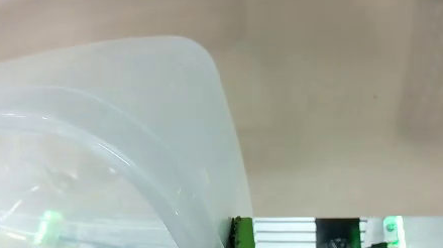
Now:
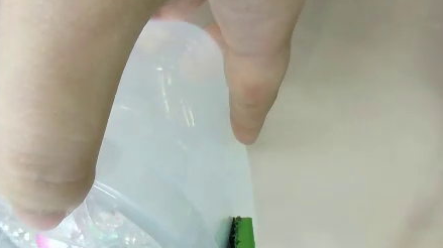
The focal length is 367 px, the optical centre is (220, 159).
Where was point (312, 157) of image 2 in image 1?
[266, 48]
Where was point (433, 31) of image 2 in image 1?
out of view
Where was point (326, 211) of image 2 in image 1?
[297, 128]
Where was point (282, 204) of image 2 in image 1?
[241, 124]
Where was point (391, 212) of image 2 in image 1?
[378, 121]
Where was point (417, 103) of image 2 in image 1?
out of view
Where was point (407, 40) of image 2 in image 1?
out of view
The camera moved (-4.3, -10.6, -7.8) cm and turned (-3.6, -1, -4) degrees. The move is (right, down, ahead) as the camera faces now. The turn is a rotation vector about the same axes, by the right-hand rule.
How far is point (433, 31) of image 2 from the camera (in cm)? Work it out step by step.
Same point in image 1: out of view, so can't triangulate
Estimated depth ≈ 24.5 cm
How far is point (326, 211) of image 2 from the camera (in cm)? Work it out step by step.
Same point in image 1: (297, 128)
Lens distortion: small
Corrected for the turn = (297, 128) rotated by (3.6, 1, 4) degrees = (307, 110)
Shift in y = 110 - 211 = -101 px
Pixels from centre = 110 - 159 = -49 px
Depth = (focal length × move down - pixels from centre × move ahead) / shift = (367 × (-10.6) - (-49) × (-7.8)) / (-101) = (-3890.2 - 382.2) / (-101) = -4272.4 / (-101) = 42.3 cm
